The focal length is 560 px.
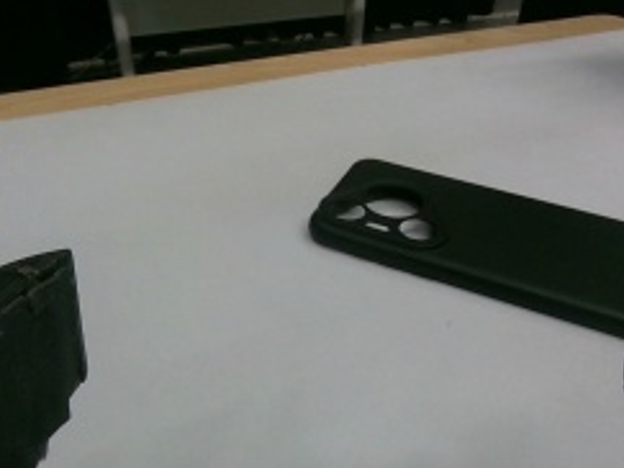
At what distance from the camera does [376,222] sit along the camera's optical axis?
0.267 metres

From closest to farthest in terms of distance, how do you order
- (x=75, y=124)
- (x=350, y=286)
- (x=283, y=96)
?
(x=350, y=286) < (x=75, y=124) < (x=283, y=96)

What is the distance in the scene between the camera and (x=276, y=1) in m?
1.738

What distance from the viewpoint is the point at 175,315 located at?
228 mm

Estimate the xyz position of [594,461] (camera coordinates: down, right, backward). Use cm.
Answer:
(7.5, 9.3, -18.2)

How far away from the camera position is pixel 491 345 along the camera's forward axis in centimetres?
22.1

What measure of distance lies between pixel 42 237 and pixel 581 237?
25.8 centimetres

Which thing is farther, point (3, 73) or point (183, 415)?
point (3, 73)

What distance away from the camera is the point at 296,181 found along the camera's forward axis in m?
0.314

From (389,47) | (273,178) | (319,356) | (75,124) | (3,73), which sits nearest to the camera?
(319,356)

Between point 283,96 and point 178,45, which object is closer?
point 283,96

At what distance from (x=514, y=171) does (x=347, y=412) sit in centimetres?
20.3

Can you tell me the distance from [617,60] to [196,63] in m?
1.791

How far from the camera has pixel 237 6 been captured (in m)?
1.703

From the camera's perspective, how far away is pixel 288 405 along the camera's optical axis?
0.195 meters

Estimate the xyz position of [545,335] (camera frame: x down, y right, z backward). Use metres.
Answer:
(0.041, 0.095, -0.226)

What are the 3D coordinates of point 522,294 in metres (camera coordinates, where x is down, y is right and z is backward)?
(0.026, 0.089, -0.236)

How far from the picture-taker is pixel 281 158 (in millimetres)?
335

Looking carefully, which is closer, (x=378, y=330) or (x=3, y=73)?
(x=378, y=330)

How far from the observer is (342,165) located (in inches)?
12.99

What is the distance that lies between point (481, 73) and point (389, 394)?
1.102ft

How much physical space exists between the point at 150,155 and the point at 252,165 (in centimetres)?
6.3

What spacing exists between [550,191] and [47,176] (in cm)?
28.2
